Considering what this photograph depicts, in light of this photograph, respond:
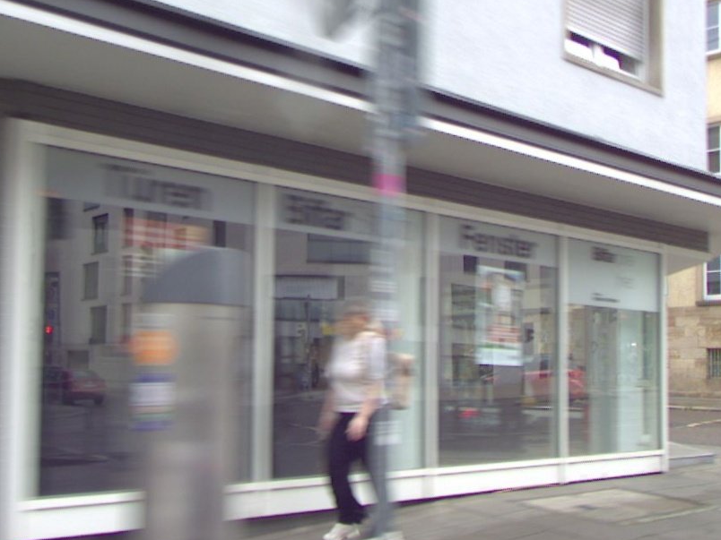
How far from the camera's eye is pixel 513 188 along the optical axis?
8.39m

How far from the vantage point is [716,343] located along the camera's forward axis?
2898 centimetres

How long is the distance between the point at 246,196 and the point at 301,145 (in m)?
0.67

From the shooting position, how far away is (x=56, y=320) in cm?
3134

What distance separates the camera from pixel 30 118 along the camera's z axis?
5202 mm

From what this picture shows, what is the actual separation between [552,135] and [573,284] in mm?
1942

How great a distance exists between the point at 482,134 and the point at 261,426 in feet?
8.77

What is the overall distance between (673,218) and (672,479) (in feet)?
9.50

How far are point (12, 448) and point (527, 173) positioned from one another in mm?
5015

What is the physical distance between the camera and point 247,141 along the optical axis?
6.33 meters

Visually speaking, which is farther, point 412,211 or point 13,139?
point 412,211

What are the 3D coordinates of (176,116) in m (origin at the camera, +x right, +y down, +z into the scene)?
(-1.25, -0.99, 5.98)

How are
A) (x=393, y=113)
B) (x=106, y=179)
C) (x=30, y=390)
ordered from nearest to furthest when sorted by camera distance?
(x=393, y=113) < (x=30, y=390) < (x=106, y=179)

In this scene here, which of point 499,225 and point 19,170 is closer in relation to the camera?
point 19,170

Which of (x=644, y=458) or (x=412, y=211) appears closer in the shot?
(x=412, y=211)

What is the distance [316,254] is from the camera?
10755 mm

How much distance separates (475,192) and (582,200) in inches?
63.7

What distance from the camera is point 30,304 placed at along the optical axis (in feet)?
16.7

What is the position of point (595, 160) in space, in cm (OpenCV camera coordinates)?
(196, -87, 780)

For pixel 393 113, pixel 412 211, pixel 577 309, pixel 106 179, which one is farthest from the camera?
pixel 577 309

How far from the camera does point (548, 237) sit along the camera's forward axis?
341 inches

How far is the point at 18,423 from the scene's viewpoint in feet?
16.4

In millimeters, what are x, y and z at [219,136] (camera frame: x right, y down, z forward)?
(-985, -888, 6176)
